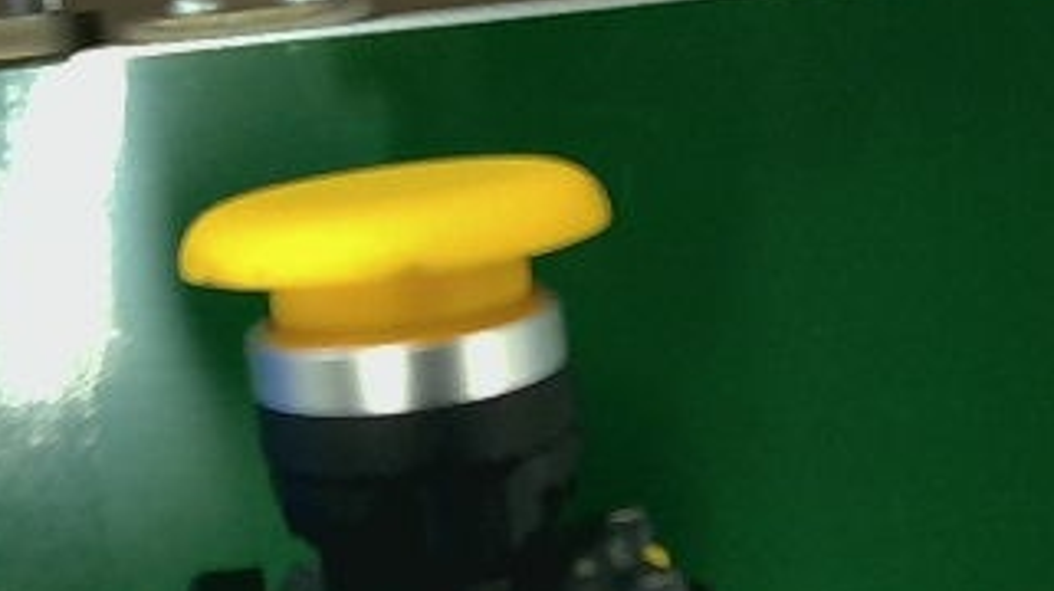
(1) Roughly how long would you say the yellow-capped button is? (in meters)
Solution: 0.040 m
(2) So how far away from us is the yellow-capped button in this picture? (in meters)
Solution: 0.133 m
